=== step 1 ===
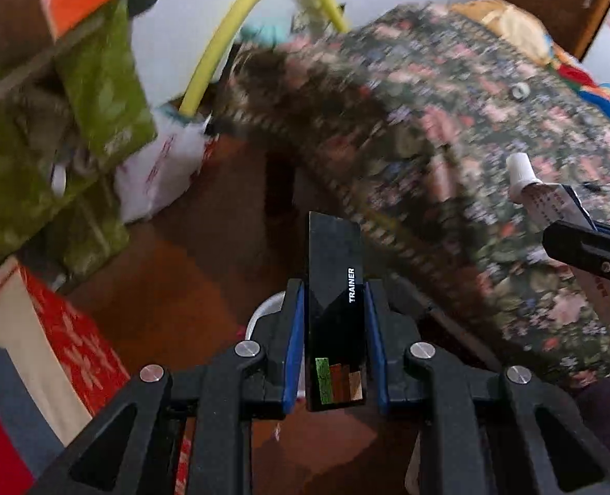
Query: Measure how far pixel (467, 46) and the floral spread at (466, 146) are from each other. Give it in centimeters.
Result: about 41.8 cm
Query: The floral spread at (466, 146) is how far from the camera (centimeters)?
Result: about 35.6 cm
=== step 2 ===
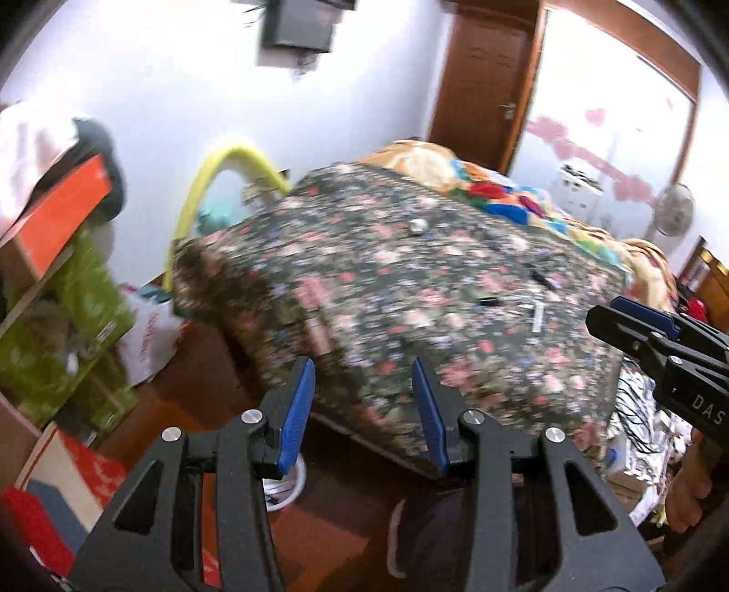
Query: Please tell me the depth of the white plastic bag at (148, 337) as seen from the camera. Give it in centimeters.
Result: about 67.2 cm
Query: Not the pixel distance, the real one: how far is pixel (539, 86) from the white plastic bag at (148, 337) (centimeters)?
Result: about 272.6 cm
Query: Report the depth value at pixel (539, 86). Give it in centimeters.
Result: about 137.0 cm
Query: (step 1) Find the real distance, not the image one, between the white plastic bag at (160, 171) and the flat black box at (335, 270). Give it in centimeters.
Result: about 75.6 cm
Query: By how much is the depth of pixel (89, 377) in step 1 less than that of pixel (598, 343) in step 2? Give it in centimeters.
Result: 11.9 cm
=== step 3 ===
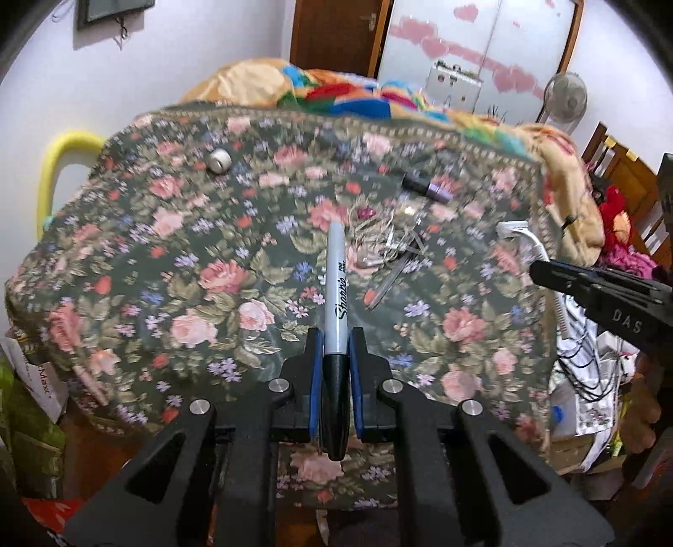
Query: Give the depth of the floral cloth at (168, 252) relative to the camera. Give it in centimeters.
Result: about 26.8 cm
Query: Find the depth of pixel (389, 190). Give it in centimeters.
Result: about 38.4 cm
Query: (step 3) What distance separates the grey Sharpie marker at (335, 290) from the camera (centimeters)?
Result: about 13.3 cm
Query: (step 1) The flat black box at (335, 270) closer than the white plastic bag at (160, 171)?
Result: yep
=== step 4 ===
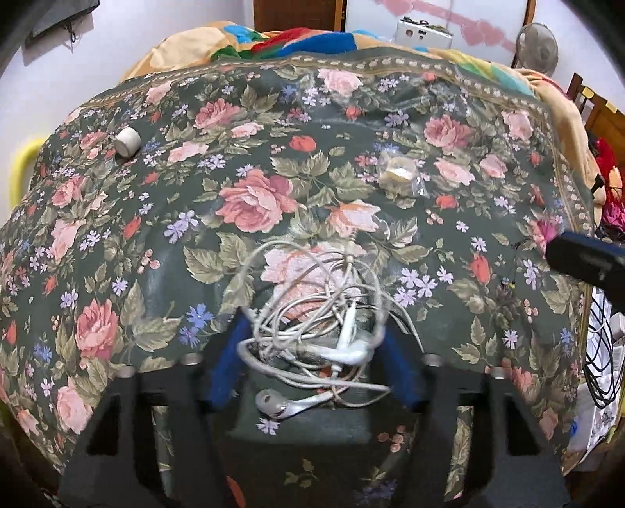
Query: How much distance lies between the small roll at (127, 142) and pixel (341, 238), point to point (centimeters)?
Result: about 27.1 cm
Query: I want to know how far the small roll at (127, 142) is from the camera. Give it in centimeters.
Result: about 19.7 cm
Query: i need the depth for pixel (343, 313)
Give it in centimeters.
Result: about 11.9 cm
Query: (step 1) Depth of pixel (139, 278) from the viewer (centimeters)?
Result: about 71.2 cm
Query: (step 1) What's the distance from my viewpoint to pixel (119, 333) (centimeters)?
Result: about 63.7 cm
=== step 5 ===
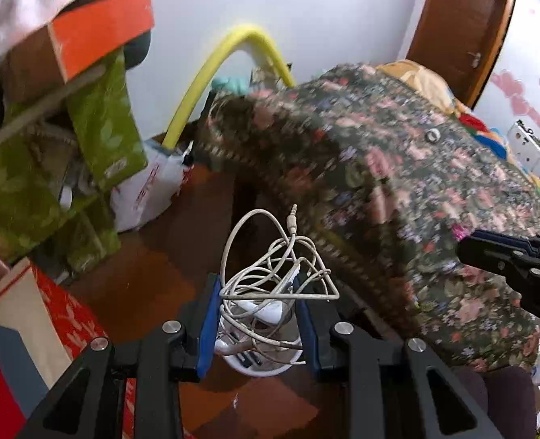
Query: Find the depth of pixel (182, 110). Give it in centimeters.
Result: about 92.1 cm
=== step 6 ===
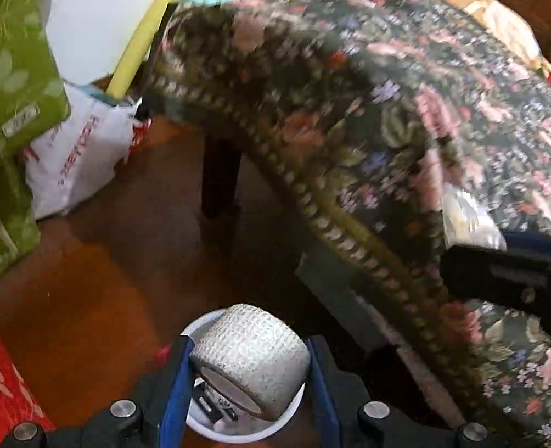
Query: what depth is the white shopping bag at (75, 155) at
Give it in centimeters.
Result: about 61.7 cm
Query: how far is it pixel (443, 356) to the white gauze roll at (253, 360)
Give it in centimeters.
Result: about 32.4 cm
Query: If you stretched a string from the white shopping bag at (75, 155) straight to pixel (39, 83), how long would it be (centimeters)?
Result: about 30.9 cm
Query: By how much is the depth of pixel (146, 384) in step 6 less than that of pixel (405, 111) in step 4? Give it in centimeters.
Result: 14.2 cm
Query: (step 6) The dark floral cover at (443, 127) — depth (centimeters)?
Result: about 28.7 cm
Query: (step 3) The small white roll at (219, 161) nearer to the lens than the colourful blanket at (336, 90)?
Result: yep
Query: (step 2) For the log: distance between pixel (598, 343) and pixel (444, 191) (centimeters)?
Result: about 60.1 cm
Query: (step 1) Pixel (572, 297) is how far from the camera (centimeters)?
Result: about 32.3 cm
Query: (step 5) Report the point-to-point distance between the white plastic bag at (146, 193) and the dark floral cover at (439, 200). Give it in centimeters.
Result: about 78.1 cm
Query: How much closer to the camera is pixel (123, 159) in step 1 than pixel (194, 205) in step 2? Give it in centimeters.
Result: 43.3 cm
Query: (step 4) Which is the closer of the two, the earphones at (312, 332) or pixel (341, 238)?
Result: the earphones at (312, 332)
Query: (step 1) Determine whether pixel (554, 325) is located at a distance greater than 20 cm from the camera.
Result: yep
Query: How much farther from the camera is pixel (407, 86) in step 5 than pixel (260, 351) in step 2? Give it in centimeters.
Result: 20.6 cm
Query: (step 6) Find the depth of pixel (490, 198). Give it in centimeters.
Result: about 28.7 cm
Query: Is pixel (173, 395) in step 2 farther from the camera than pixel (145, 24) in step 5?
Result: yep
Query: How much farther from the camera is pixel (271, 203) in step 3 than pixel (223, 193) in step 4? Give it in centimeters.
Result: 17.2 cm
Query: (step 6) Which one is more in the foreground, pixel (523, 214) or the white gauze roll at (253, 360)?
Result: the white gauze roll at (253, 360)
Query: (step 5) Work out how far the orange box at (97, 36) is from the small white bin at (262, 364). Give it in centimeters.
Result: about 74.1 cm
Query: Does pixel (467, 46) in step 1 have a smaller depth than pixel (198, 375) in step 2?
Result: yep
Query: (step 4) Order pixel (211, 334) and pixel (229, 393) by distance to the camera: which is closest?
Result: pixel (229, 393)
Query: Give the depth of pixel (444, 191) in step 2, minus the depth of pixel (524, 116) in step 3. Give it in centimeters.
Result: -65.6 cm
